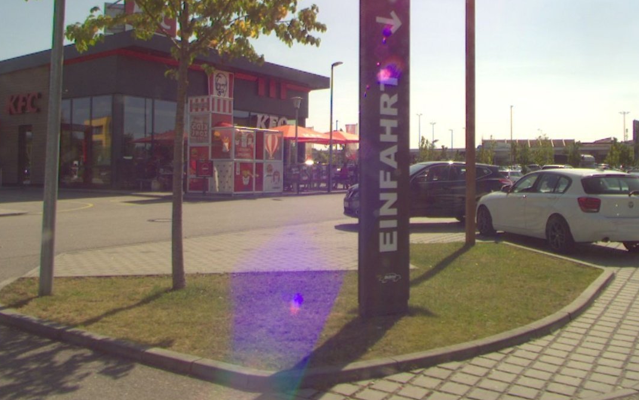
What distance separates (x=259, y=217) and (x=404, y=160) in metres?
11.5

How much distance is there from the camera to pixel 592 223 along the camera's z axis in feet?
31.2

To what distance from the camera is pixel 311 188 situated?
30888 mm

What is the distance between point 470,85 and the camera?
1024cm

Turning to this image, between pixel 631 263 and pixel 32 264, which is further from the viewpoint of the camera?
pixel 631 263

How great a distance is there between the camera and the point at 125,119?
26007 millimetres

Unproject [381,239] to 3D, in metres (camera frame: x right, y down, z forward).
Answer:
(0.55, 0.33, 5.24)

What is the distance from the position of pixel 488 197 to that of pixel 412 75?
784cm

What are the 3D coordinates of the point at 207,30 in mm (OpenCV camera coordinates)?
(-1379, -2002, 7141)

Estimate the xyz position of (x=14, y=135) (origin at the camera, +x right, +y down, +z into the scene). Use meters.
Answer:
(-15.54, -3.19, 30.24)

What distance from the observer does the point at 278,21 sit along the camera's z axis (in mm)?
5769

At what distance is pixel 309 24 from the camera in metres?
6.87

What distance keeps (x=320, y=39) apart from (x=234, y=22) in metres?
1.23

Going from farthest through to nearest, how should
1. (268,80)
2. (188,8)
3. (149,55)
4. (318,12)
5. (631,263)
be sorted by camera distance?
(268,80) → (149,55) → (631,263) → (318,12) → (188,8)

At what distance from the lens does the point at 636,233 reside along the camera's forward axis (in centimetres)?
954

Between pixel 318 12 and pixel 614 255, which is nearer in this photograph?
pixel 318 12

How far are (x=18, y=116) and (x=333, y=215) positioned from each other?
2043 cm

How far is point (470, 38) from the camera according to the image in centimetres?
1018

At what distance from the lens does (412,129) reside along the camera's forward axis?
5461mm

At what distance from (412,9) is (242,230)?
29.2 ft

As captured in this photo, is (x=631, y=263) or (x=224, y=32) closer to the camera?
(x=224, y=32)

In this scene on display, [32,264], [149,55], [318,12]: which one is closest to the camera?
[318,12]

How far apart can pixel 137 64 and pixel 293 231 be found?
53.3 ft
